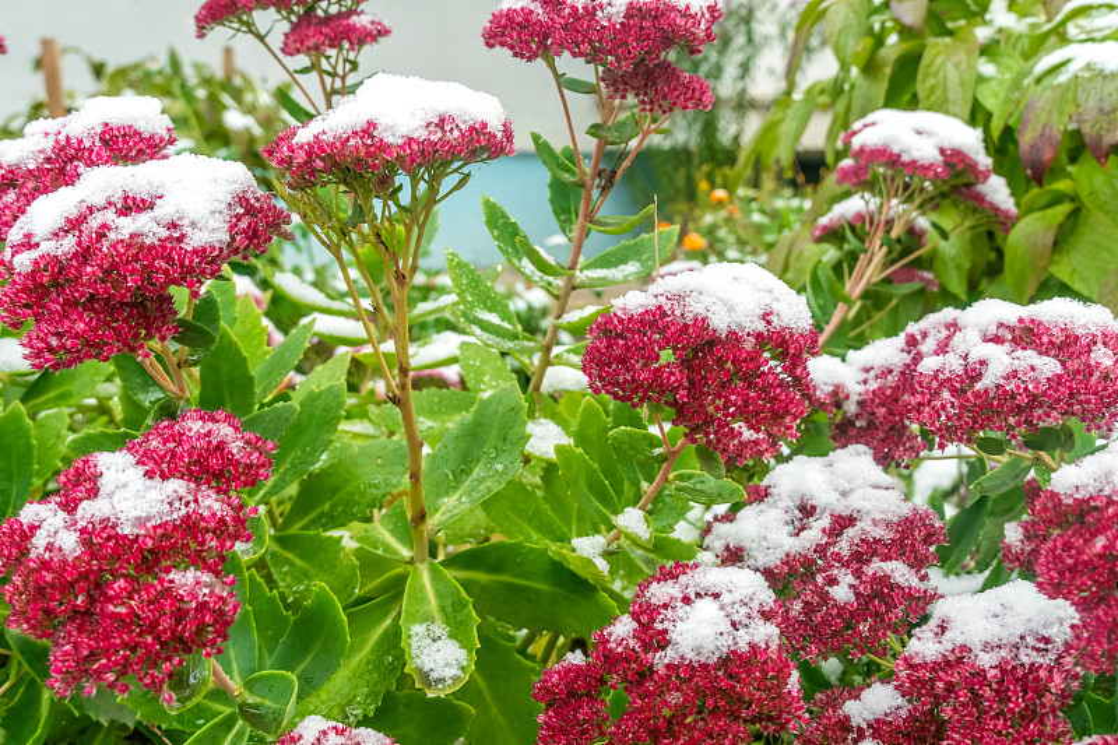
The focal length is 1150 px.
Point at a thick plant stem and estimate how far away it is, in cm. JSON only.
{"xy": [570, 266], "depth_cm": 58.4}
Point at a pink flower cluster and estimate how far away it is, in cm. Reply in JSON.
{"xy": [679, 667], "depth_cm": 39.7}
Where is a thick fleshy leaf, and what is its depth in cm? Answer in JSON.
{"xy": [530, 589], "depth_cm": 48.5}
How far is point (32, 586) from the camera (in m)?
0.36
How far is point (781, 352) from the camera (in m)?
0.44
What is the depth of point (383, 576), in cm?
49.5
